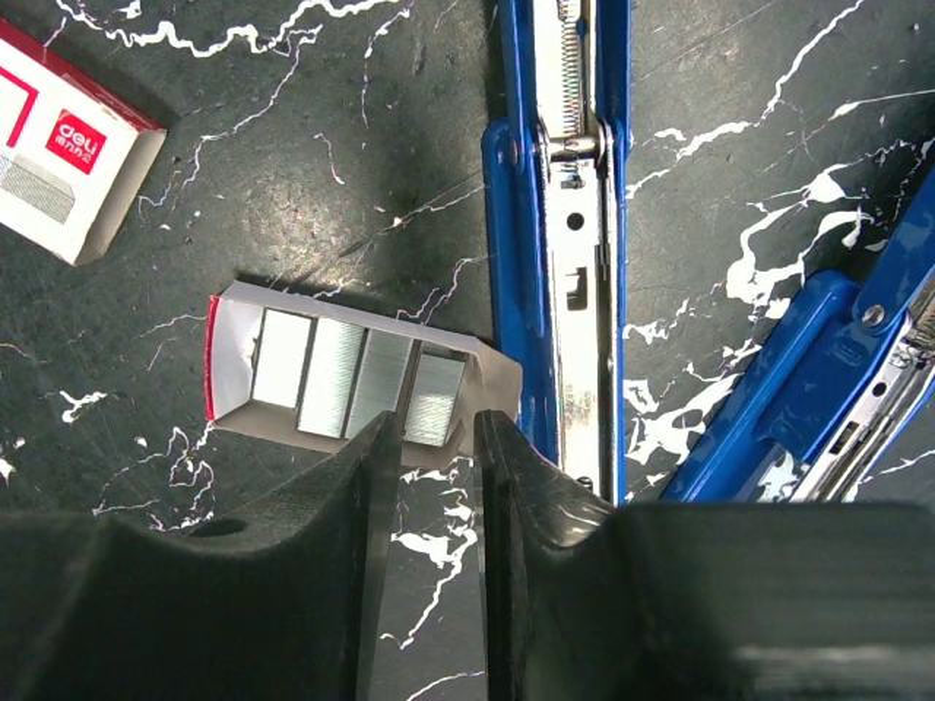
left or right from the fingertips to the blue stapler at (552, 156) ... Right.
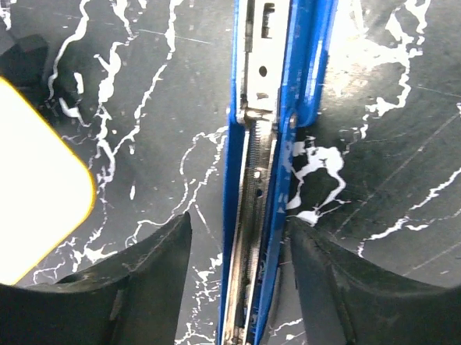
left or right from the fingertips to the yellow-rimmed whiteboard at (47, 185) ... Left.
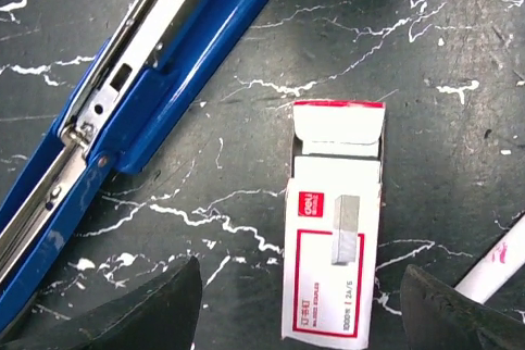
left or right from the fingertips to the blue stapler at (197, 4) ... Left.
